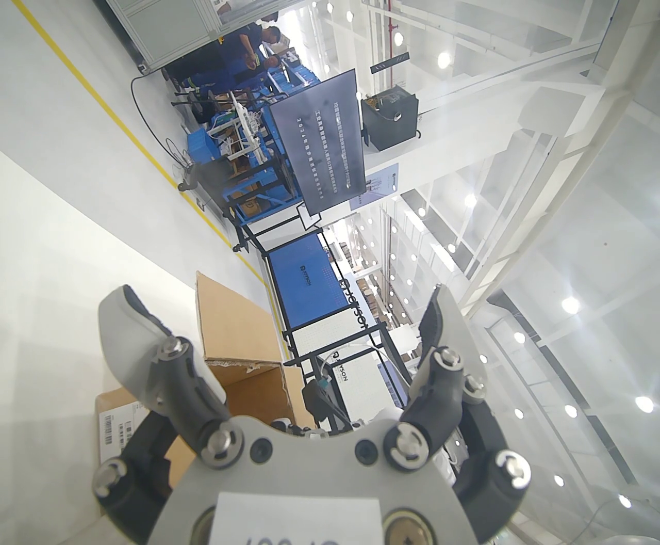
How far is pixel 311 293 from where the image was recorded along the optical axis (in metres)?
3.670

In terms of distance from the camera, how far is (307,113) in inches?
87.45

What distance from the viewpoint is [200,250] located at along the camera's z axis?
2.181 m

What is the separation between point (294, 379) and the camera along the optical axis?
2.024 ft

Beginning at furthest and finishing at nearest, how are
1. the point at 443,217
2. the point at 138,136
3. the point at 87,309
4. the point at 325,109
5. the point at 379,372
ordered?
the point at 443,217
the point at 379,372
the point at 325,109
the point at 138,136
the point at 87,309

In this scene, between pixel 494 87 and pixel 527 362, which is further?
pixel 527 362

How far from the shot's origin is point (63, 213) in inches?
13.66

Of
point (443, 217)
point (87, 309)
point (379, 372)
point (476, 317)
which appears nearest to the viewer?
point (87, 309)

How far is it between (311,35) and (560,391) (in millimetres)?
12465

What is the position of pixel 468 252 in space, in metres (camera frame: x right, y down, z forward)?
(4.894, -0.779, 7.765)

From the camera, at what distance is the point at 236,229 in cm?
313.8

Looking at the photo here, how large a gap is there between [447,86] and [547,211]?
434.3cm

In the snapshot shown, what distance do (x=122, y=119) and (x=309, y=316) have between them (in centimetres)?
283.8

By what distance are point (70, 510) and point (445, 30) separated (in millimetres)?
9438

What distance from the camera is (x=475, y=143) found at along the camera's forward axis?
3.827 meters

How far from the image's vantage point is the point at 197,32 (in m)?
2.199

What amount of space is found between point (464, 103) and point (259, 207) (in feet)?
11.285

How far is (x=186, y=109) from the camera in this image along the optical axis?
11.049 ft

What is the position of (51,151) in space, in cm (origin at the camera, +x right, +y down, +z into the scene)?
(-124.1, -59.1, 105.0)

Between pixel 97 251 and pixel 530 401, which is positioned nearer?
pixel 97 251

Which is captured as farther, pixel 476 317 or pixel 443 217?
pixel 476 317

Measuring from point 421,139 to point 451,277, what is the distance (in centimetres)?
585.3

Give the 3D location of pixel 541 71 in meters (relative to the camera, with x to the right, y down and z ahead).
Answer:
(3.494, -3.170, 3.407)
